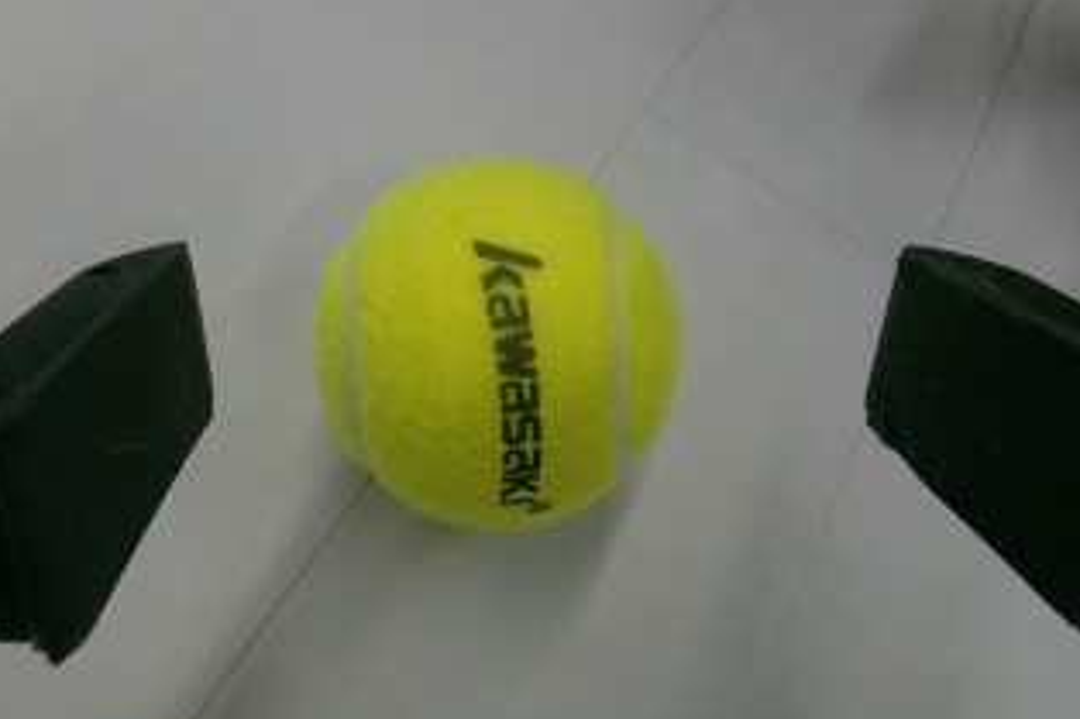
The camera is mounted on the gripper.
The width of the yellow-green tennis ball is 0.059 meters.
